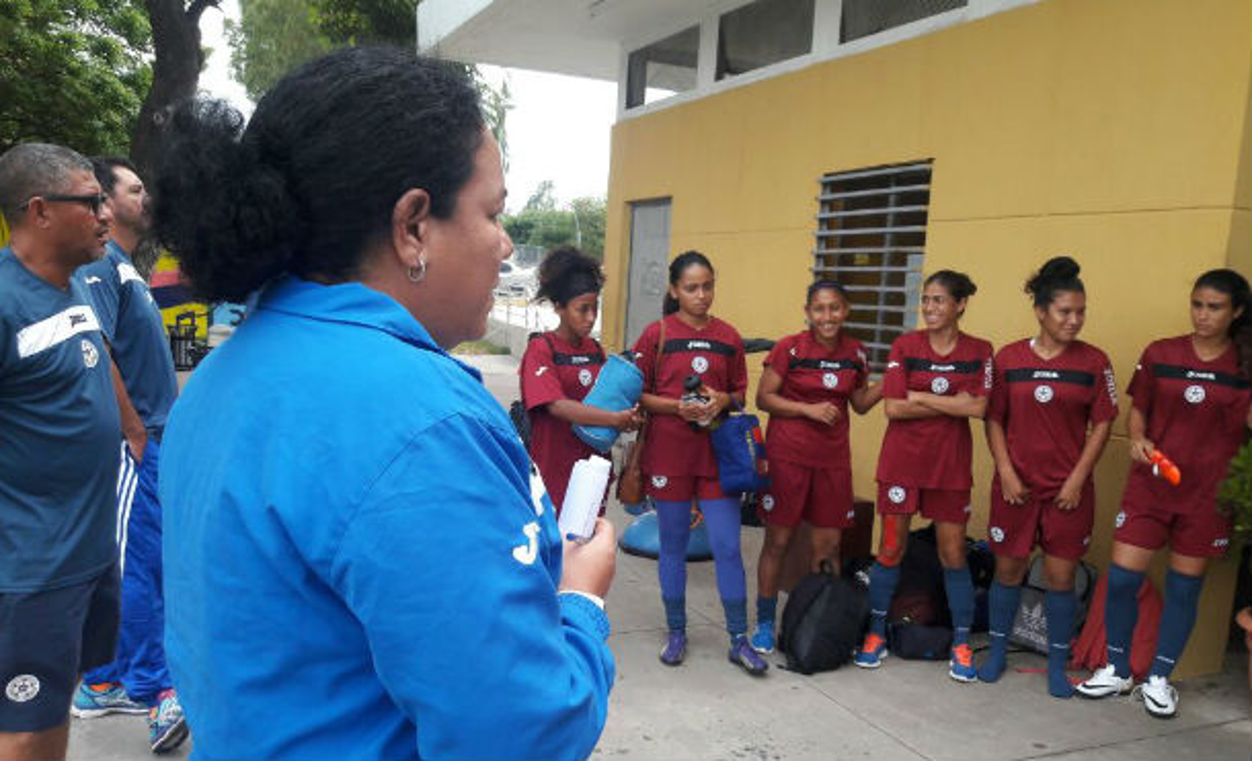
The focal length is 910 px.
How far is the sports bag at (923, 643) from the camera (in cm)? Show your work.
Endpoints: (887, 638), (952, 643)
Actual span: about 32.0 cm
Apparent span = sqrt((952 - 887)^2 + (643 - 638)^2) = 65 px
Depth = focal length * actual span / apparent span = 910 * 32.0 / 65 = 448.0 cm
